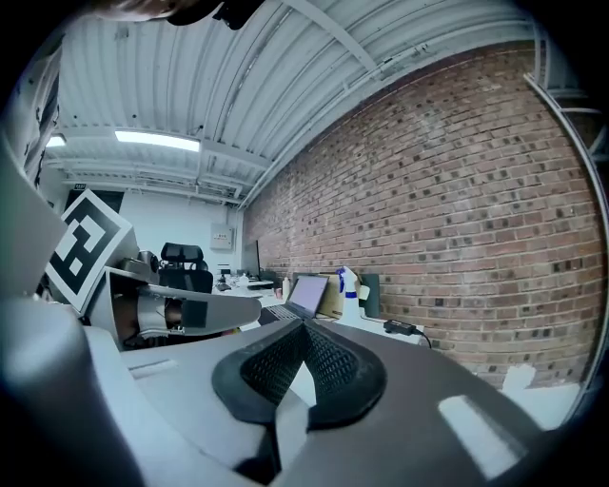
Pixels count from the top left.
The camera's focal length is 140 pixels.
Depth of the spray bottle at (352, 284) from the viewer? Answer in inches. 15 in
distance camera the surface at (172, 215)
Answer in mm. 2268 mm
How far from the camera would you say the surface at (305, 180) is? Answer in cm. 145 cm
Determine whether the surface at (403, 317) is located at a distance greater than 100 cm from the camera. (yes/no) No
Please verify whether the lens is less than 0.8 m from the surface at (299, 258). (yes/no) No
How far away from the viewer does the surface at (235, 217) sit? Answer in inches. 118 in
